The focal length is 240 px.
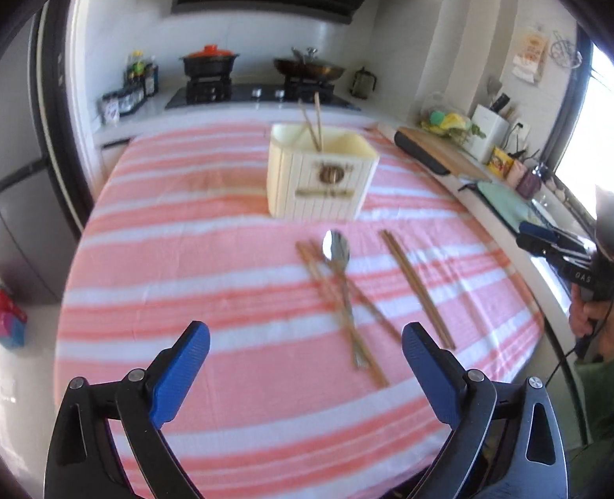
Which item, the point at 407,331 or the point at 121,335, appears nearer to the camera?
the point at 407,331

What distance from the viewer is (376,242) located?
0.398 metres

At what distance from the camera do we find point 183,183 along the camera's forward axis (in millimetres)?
420

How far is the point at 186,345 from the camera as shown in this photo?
8.5 cm

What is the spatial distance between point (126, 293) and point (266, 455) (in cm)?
25.7

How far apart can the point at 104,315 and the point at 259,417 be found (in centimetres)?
22.9

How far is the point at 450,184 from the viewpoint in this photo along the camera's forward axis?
584 mm

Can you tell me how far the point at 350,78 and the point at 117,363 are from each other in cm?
154.6

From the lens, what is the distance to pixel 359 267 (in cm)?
35.4

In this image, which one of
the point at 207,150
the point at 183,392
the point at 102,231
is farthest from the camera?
the point at 207,150

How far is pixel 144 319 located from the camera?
235mm

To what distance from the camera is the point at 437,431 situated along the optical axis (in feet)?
0.637

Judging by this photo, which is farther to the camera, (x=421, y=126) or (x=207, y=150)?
(x=421, y=126)

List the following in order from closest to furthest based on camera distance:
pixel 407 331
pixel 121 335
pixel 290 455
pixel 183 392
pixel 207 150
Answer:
pixel 183 392
pixel 407 331
pixel 290 455
pixel 121 335
pixel 207 150

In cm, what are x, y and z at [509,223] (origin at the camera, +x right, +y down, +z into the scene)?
(49.2, -6.6, 43.4)

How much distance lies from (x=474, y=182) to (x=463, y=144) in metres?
0.477

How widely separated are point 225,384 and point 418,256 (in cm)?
35.8

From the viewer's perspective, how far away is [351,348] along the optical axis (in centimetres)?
26.3

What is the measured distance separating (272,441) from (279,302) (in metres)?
0.164

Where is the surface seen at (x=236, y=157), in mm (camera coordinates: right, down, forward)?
(-161, -212, 517)

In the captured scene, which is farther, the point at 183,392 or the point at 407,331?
the point at 407,331

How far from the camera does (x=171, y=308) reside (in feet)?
0.837

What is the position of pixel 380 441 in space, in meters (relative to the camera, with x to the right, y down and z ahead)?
(0.078, 0.200, 0.187)
